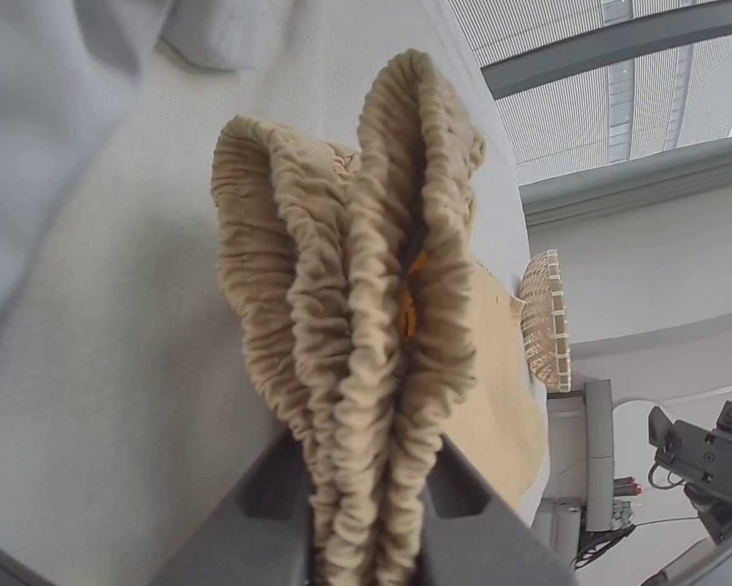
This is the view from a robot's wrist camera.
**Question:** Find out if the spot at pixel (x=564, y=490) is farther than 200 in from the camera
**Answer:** No.

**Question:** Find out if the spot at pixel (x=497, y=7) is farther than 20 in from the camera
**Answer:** Yes.

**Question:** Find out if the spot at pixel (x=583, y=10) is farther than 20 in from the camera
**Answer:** Yes.

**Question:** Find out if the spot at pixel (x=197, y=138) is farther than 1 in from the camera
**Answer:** Yes.

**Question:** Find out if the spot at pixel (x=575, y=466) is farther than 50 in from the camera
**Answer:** Yes.

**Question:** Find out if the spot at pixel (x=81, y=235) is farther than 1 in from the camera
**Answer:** Yes.

